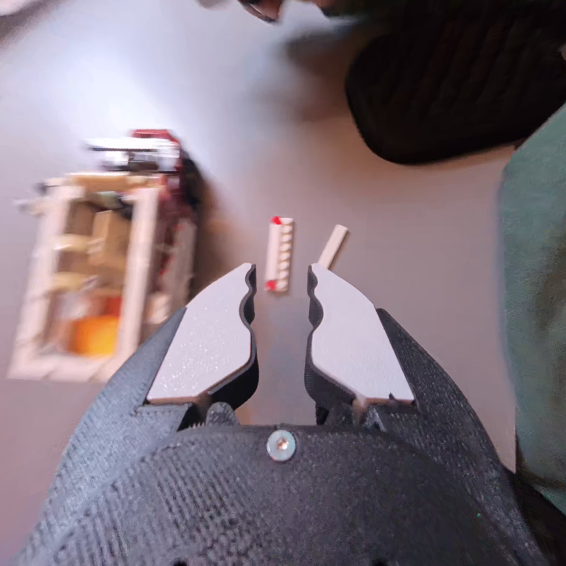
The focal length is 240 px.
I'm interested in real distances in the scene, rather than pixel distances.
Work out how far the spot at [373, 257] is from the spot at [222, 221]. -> 13.6 centimetres.
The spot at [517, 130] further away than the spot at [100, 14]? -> No.
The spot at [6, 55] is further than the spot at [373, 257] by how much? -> 5.2 centimetres.
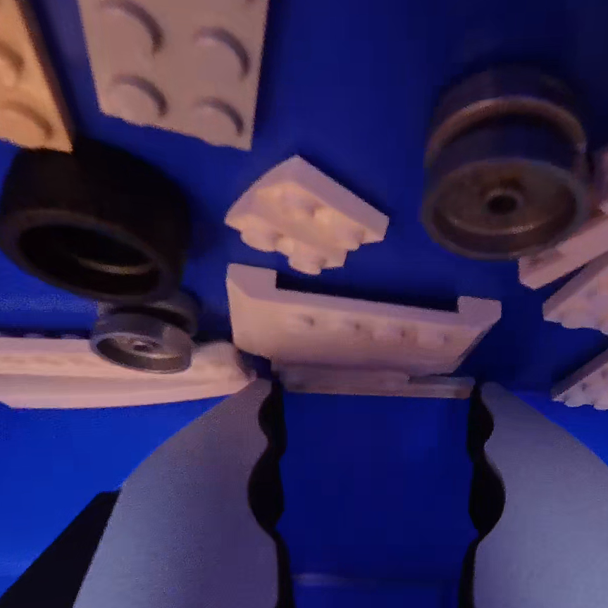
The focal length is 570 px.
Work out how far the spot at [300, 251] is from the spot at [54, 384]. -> 7.9 centimetres.
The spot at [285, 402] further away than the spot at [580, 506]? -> Yes.
